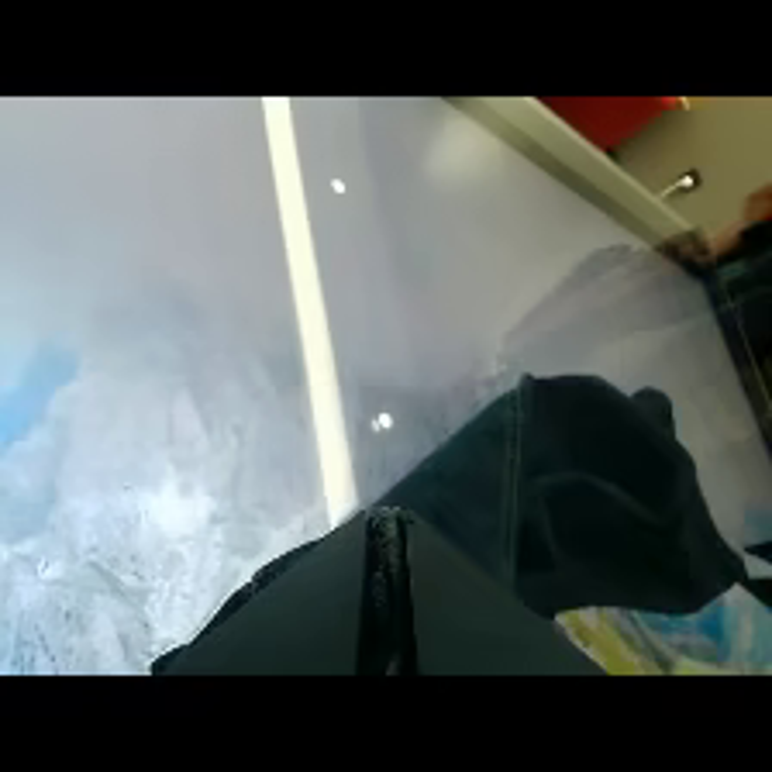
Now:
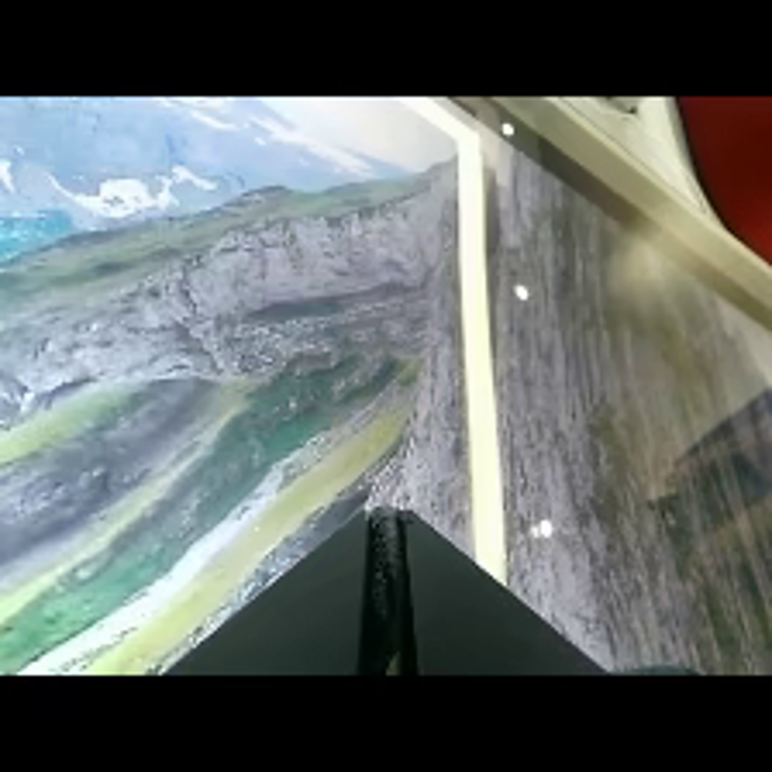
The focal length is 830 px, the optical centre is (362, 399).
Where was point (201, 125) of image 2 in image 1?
out of view
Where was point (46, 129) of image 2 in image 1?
out of view
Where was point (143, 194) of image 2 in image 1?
out of view
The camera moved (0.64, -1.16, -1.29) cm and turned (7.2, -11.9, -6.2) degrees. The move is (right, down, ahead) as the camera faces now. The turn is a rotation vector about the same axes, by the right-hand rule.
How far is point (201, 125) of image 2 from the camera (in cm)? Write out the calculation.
Match in image 1: out of view, so can't triangulate
Estimated depth ≈ 50.5 cm
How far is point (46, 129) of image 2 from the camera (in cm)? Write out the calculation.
Match in image 1: out of view, so can't triangulate
Estimated depth ≈ 42.6 cm
